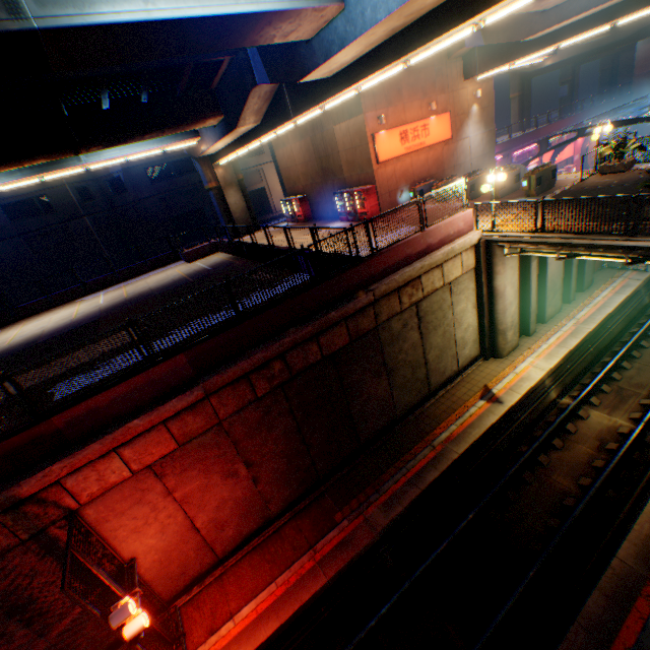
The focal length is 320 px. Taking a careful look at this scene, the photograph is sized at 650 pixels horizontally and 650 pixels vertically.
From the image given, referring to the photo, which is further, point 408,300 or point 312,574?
point 408,300

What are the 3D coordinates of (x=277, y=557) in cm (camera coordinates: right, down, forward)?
(-151, 742, 1039)

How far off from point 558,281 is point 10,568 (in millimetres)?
22636

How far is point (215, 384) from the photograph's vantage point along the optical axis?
344 inches

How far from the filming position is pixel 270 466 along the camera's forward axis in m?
10.7

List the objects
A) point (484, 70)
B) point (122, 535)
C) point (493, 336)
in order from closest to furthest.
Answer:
point (122, 535), point (493, 336), point (484, 70)

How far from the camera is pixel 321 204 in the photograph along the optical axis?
25797mm

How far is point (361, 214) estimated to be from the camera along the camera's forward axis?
21.1 m

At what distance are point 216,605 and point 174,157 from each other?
3859 cm

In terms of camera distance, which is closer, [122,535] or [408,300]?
[122,535]

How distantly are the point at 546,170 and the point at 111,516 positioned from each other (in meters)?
21.5

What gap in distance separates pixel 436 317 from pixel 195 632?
12.9m

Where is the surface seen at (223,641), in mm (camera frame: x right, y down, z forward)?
(-2740, 8578, 8812)

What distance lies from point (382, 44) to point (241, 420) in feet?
39.9

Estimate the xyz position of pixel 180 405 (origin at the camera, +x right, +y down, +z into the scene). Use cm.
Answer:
(-372, 207, 835)

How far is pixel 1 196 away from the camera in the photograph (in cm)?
2862

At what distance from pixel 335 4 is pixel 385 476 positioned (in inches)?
570

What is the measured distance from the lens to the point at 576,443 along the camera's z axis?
12.3 metres

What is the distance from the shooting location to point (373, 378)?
12.3 meters

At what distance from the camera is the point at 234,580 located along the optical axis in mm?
10125

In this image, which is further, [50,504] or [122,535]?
[122,535]

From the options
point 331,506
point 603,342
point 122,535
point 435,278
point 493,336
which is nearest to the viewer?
point 122,535

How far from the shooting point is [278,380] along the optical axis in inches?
392
